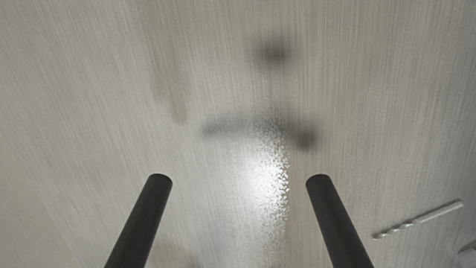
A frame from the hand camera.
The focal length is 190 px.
To line the gripper up with the drill bit located at (422, 219), it needs to move five inches to the right.
Distance from the claw tips to the spot at pixel (256, 43) is estimated at three inches.
The approach depth from the fingertips to the spot at pixel (195, 190) is about one inch.
Ignoring sideways offset, the spot at pixel (266, 179) is ahead of the fingertips along the gripper's pointing direction by one inch.
